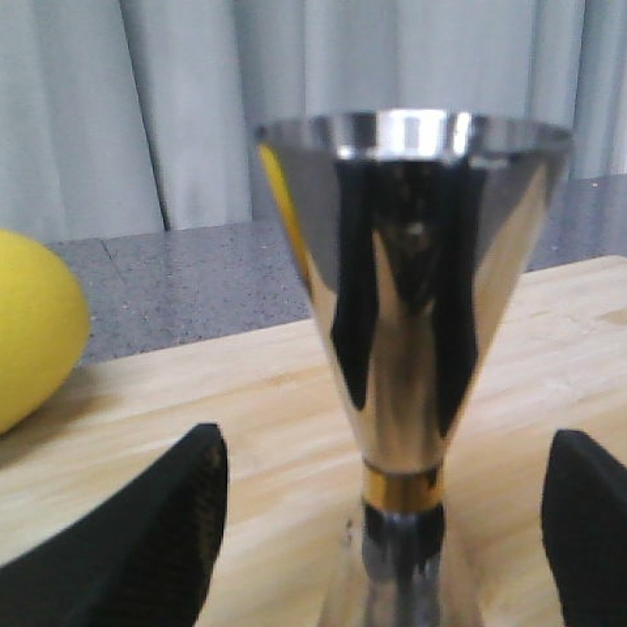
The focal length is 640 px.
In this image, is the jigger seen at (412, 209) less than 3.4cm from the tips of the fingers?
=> no
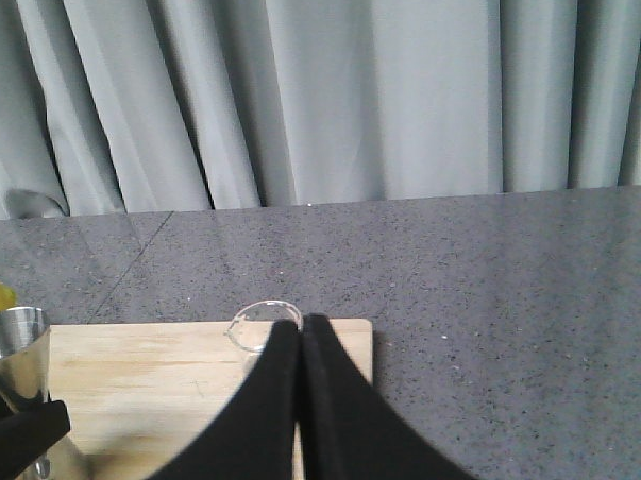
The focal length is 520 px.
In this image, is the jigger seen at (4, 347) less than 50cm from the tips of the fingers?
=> yes
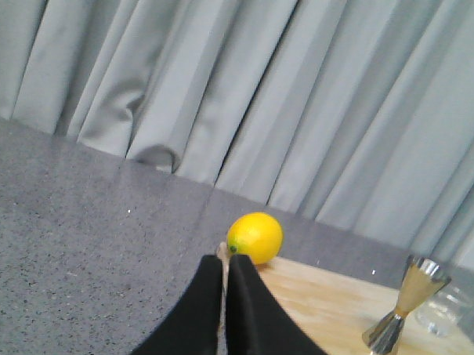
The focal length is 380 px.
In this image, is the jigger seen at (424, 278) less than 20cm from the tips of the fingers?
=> no
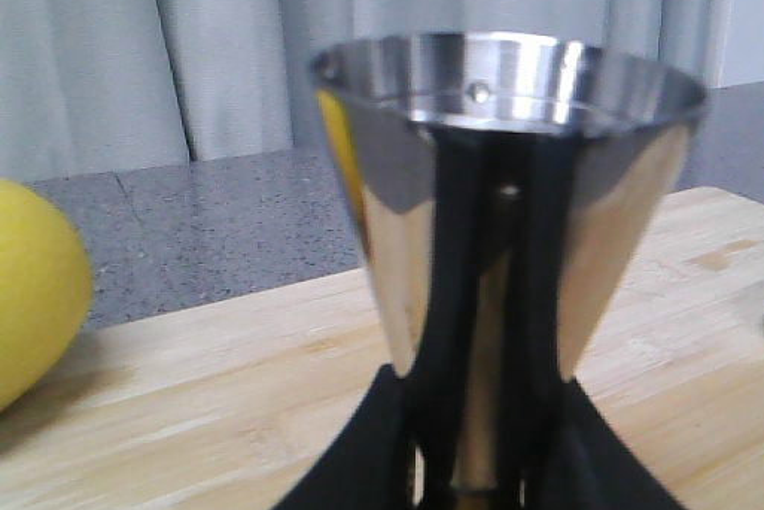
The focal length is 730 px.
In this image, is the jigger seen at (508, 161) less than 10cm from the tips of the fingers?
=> yes
